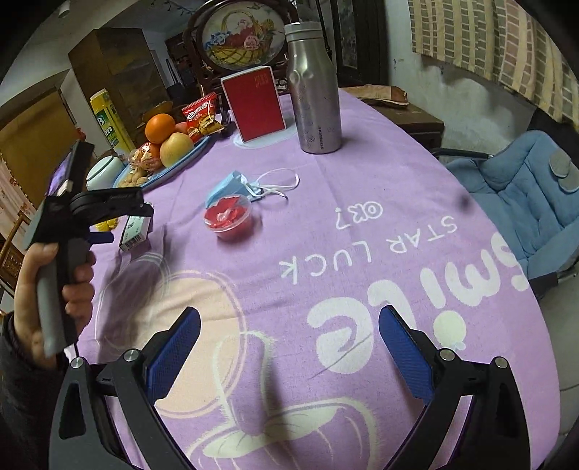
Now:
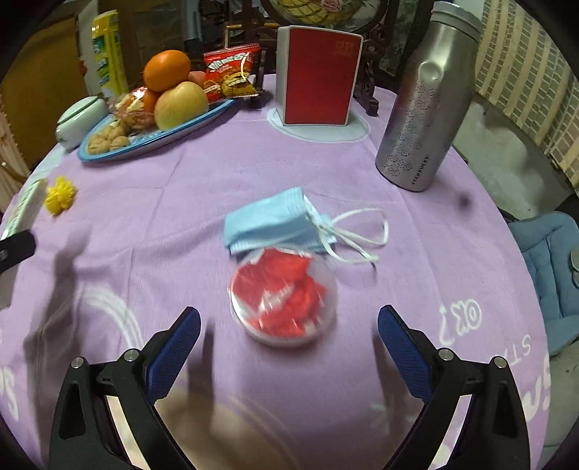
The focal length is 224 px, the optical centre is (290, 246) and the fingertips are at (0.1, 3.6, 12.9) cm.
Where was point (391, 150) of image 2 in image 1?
[303, 133]
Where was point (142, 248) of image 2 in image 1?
[169, 224]
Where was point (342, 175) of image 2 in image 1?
[276, 160]
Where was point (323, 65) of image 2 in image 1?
[252, 96]
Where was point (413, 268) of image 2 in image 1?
[316, 194]
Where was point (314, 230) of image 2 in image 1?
[244, 187]
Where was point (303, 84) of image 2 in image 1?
[245, 112]
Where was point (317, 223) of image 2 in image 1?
[244, 183]
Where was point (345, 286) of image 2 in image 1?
[268, 210]
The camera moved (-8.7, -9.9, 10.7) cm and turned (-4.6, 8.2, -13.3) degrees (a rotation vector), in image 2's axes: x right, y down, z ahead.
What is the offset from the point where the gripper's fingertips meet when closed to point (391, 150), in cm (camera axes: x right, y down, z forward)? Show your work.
Match in image 1: (303, 133)
Lens distortion: too large to triangulate
Depth ≈ 19.7 cm
Right of the camera ≈ 10.4 cm
Down from the camera ≈ -9.9 cm
Offset = (right, down, depth) − fingertips = (10.4, -9.9, 19.7) − (0.1, 3.6, 12.9) = (10.3, -13.5, 6.8) cm
Between the fingers? no
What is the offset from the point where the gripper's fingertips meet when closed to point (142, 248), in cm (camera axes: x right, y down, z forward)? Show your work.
Match in image 1: (169, 224)
Lens distortion: too large to triangulate
Depth ≈ 15.2 cm
Right of the camera ≈ -12.0 cm
Down from the camera ≈ 0.1 cm
Offset = (right, down, depth) − fingertips = (-12.0, 0.1, 15.2) − (0.1, 3.6, 12.9) = (-12.1, -3.5, 2.3) cm
Between the fingers? no
